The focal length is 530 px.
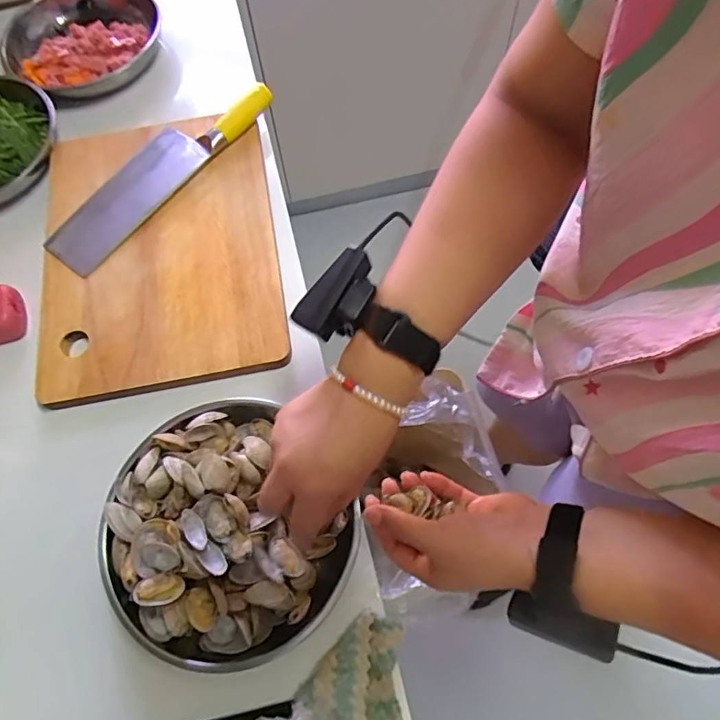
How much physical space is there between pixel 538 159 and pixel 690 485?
22.3 cm

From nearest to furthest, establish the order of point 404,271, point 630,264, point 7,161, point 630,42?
point 630,42
point 630,264
point 404,271
point 7,161

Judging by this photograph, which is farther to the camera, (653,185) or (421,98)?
(421,98)

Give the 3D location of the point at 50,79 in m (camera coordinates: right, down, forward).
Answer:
(-0.418, -0.380, 0.707)

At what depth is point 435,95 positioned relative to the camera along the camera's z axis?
4.698 feet

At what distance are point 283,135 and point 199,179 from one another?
0.730 meters

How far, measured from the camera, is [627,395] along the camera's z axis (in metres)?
0.322

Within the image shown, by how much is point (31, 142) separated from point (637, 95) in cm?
67.8

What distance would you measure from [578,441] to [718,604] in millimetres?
149

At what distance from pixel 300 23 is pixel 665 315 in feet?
3.453

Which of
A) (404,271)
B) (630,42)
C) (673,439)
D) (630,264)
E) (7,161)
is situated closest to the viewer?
(630,42)

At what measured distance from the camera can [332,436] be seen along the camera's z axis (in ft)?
1.173

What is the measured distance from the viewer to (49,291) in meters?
0.556

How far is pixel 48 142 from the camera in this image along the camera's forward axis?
647mm

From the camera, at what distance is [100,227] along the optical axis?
594 mm

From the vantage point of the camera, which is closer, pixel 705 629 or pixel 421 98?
pixel 705 629

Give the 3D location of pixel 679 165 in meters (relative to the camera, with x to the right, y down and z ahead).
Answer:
(0.154, -0.094, 0.262)

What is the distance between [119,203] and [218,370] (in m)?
0.250

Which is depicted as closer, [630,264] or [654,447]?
[654,447]

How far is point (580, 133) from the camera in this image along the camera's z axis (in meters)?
0.355

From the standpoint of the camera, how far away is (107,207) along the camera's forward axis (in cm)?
59.9

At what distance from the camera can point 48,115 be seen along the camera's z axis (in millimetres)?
673

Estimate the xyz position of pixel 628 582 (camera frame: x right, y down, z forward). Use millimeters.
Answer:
(161, 134, 320)
